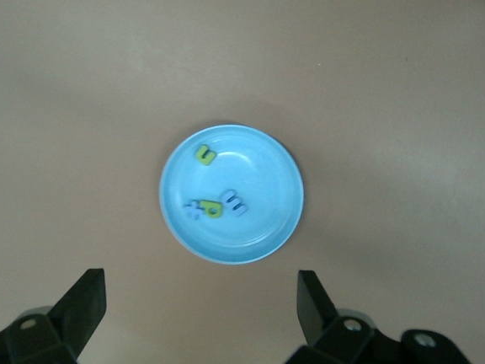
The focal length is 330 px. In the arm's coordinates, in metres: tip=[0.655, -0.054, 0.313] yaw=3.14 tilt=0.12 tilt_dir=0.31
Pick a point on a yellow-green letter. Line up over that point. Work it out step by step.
Yellow-green letter: pixel (205, 157)
Spot straight below the gripper: (239, 181)
Offset right in the picture ~ -0.047 m
Offset up in the picture ~ 0.036 m
Picture right, in the arm's axes = (cos(yaw), sin(yaw)) = (cos(3.14), sin(3.14)) = (-1.000, 0.002)
Picture up, in the arm's axes = (-sin(yaw), cos(yaw)) = (-0.002, -1.000)
Move = offset right * picture right + offset up * picture up = -0.047 * (-1.000, 0.002) + 0.036 * (-0.002, -1.000) = (0.047, -0.036) m
Goal = tip + move = (0.655, -0.054) + (0.047, -0.036) = (0.702, -0.090) m
Length of the move = sqrt(0.047**2 + (-0.036)**2) = 0.059 m
Lined up to begin with (within 0.02 m)? 0.059 >= 0.02, so no
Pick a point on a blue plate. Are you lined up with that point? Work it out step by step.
Blue plate: pixel (231, 194)
Spot straight below the gripper: (239, 181)
Offset right in the picture ~ -0.011 m
Offset up in the picture ~ -0.018 m
Picture right, in the arm's axes = (cos(yaw), sin(yaw)) = (cos(3.14), sin(3.14)) = (-1.000, 0.002)
Picture up, in the arm's axes = (-sin(yaw), cos(yaw)) = (-0.002, -1.000)
Move = offset right * picture right + offset up * picture up = -0.011 * (-1.000, 0.002) + (-0.018) * (-0.002, -1.000) = (0.011, 0.018) m
Goal = tip + move = (0.655, -0.054) + (0.011, 0.018) = (0.666, -0.036) m
Length of the move = sqrt(0.011**2 + 0.018**2) = 0.021 m
Lined up (within 0.02 m)? 0.021 >= 0.02, so no
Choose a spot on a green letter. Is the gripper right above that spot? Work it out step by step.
Green letter: pixel (214, 210)
Spot straight below the gripper: (239, 181)
Offset right in the picture ~ -0.038 m
Offset up in the picture ~ -0.043 m
Picture right, in the arm's axes = (cos(yaw), sin(yaw)) = (cos(3.14), sin(3.14)) = (-1.000, 0.002)
Picture up, in the arm's axes = (-sin(yaw), cos(yaw)) = (-0.002, -1.000)
Move = offset right * picture right + offset up * picture up = -0.038 * (-1.000, 0.002) + (-0.043) * (-0.002, -1.000) = (0.038, 0.043) m
Goal = tip + move = (0.655, -0.054) + (0.038, 0.043) = (0.693, -0.011) m
Length of the move = sqrt(0.038**2 + 0.043**2) = 0.057 m
Lined up (within 0.02 m)? 0.057 >= 0.02, so no
